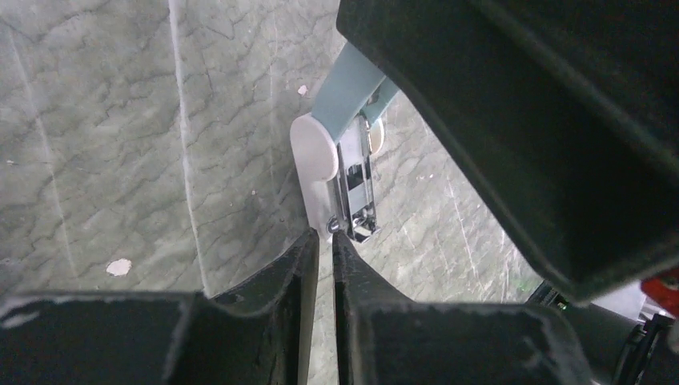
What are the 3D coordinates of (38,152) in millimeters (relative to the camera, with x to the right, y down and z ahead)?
(-91, -13, 104)

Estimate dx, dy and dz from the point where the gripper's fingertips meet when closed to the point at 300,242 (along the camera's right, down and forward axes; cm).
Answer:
(-0.7, 0.0, -2.6)

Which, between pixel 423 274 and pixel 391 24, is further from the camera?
pixel 423 274

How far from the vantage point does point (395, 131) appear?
18.1 cm

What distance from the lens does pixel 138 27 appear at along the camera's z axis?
0.364 feet

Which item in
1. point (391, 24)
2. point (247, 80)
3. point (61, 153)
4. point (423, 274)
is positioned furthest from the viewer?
point (423, 274)

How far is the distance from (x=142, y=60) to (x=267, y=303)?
0.09m

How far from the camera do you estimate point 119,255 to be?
12.2cm

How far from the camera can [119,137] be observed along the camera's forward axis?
0.376ft

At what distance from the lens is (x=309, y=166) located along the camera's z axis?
0.13 meters

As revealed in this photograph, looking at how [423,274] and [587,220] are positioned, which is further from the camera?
[423,274]

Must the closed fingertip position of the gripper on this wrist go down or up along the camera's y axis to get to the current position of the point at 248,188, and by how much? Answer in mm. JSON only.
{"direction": "up", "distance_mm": 20}

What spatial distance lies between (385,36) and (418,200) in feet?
0.44

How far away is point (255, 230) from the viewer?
14.9cm

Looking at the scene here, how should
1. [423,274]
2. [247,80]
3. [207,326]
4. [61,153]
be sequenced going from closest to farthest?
[207,326] → [61,153] → [247,80] → [423,274]

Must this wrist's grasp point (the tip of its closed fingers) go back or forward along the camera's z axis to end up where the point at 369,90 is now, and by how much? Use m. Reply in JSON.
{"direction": "back", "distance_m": 0.049}

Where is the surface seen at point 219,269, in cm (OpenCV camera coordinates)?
(-5.0, 3.1, 14.4)

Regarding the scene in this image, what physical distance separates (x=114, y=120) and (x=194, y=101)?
2.6 centimetres

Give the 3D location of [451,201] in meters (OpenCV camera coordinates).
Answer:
(0.072, 0.004, 0.220)

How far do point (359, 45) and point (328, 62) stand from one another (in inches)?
2.73

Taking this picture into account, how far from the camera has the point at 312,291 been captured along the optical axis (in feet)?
0.40

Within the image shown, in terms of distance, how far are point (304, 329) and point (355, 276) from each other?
0.082 feet

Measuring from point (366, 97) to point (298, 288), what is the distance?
0.06 m

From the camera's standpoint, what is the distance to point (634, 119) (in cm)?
4.3

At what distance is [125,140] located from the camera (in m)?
0.12

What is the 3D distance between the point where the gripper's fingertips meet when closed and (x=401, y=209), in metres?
0.06
